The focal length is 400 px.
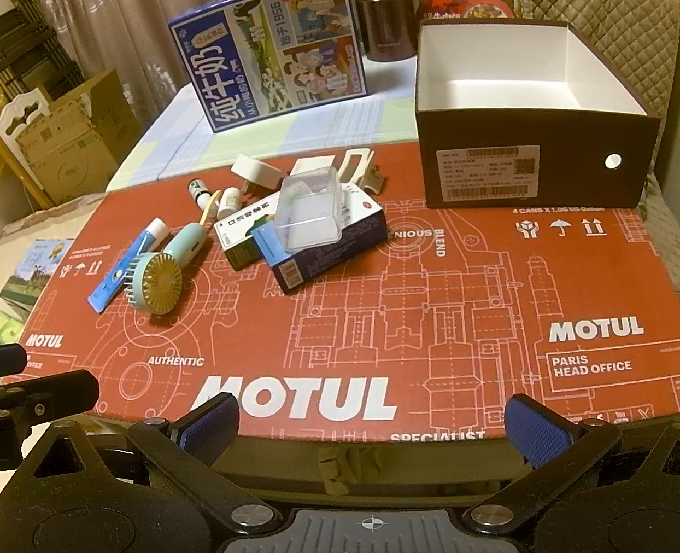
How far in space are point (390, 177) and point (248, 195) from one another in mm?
184

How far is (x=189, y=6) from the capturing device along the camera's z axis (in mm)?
1429

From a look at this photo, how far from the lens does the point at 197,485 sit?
65mm

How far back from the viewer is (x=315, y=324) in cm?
36.1

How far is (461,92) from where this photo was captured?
592 mm

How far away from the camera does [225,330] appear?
0.379m

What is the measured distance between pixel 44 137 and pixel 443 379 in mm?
1554

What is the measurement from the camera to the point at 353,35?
0.556m

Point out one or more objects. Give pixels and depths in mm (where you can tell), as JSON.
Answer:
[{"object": "clear plastic case", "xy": [309, 214]}, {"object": "shoebox label", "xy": [488, 174], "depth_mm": 377}, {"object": "blue carton", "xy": [327, 249], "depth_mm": 381}]

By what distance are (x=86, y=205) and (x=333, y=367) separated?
130.2 centimetres

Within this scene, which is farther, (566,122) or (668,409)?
(566,122)

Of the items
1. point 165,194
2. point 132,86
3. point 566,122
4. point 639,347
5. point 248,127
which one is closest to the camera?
point 639,347

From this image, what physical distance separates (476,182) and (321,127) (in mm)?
301

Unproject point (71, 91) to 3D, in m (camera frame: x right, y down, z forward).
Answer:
(-1.068, -0.738, 1.242)

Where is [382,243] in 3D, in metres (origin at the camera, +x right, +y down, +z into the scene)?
(0.042, -0.034, 0.410)

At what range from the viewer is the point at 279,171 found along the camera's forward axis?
50.4cm

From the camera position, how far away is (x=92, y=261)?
518 mm

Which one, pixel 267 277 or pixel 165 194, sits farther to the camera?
pixel 165 194
